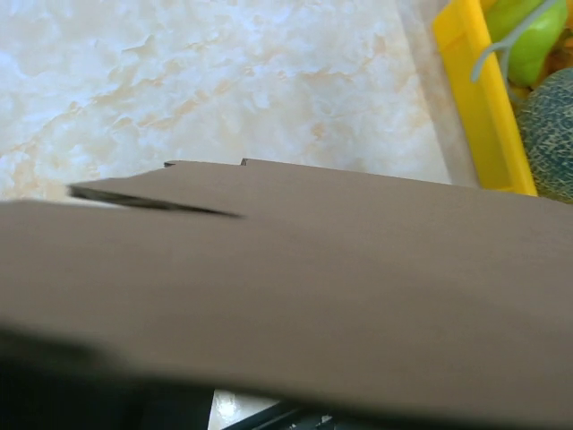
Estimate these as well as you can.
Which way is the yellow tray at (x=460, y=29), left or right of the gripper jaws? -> Right.
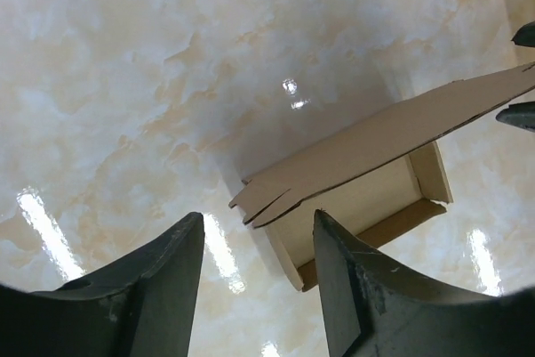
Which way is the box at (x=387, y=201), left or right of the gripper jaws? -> Right.
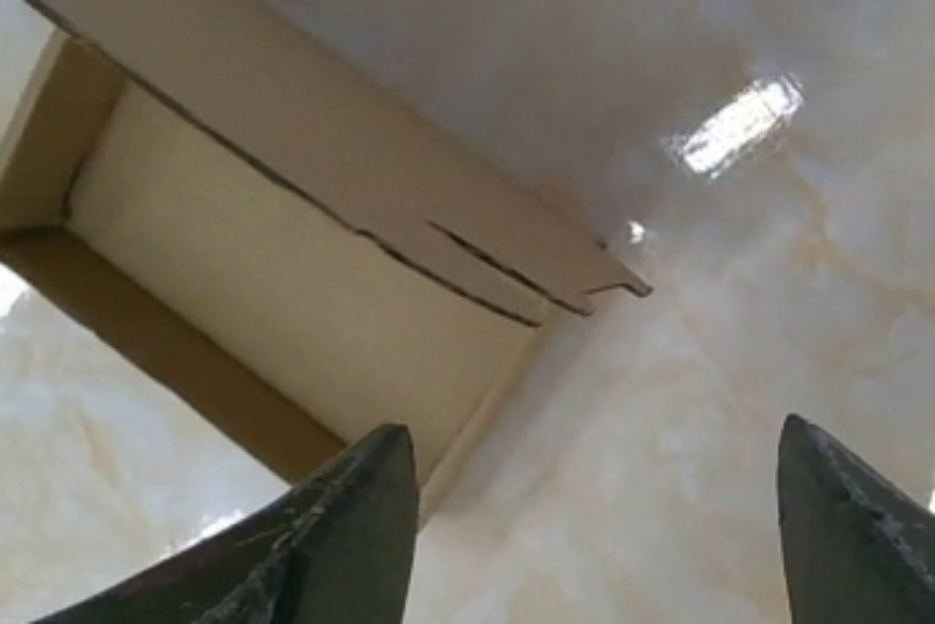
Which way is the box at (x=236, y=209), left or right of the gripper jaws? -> Left.
